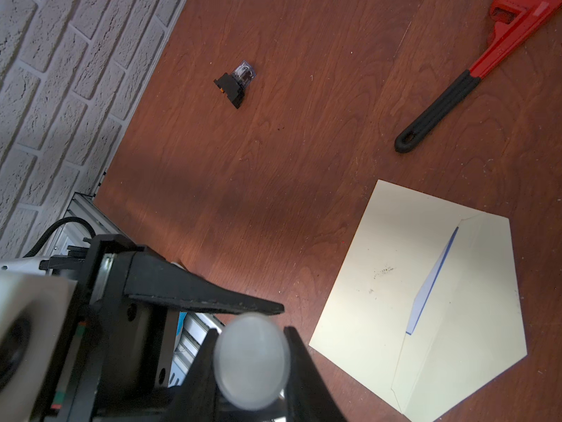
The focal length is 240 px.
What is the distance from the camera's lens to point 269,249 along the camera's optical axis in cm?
35.8

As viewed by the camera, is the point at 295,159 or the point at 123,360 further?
the point at 295,159

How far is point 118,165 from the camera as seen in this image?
0.520m

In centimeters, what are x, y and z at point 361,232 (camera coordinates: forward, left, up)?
(32.2, -10.1, -2.5)

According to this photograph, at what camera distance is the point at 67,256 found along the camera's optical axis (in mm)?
127

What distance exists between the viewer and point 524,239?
0.273 m

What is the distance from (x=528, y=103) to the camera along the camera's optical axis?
29.5 centimetres

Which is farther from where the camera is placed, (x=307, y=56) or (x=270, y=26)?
(x=270, y=26)

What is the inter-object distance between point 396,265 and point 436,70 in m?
0.241

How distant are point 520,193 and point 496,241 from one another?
0.053 meters

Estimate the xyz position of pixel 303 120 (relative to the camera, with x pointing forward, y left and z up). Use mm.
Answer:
(381, -33, 135)

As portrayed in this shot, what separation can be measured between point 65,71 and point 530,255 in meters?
0.804

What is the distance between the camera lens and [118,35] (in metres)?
0.515

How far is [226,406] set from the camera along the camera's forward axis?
98mm

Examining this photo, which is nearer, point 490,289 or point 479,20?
point 490,289

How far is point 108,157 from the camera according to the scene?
596 mm

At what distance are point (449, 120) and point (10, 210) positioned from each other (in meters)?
0.822

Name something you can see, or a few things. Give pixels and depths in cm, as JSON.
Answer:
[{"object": "flat envelope", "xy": [384, 292], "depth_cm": 30.1}, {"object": "glue stick", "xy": [253, 365], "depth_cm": 7.9}, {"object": "letter", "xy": [433, 278], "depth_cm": 28.9}]
